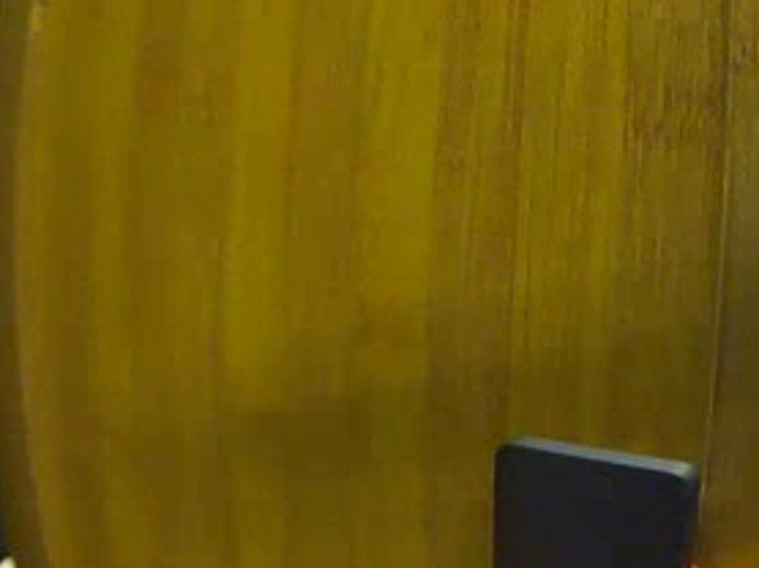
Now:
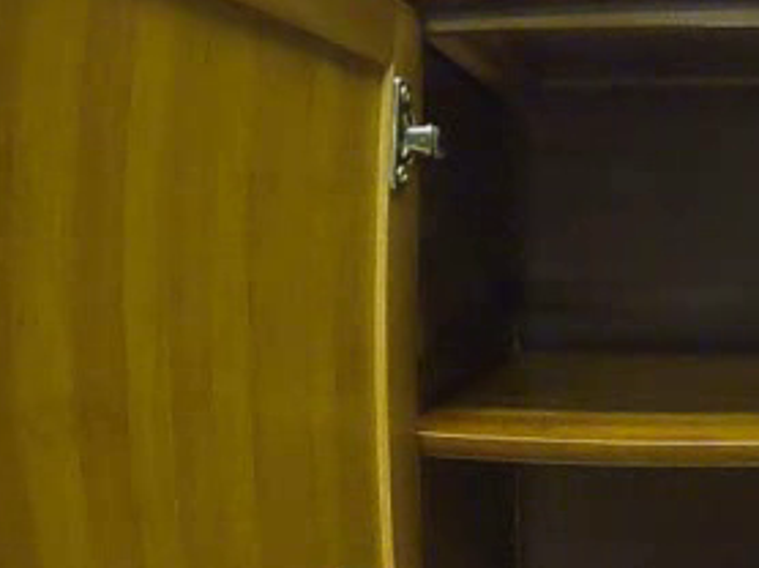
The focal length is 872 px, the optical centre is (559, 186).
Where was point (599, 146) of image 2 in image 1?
hidden
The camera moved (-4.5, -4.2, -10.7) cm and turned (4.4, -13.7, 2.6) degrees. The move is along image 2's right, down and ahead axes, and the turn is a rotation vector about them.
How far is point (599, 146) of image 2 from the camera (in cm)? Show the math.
Same point in image 1: hidden, so can't triangulate
Depth by eye ≈ 76.4 cm
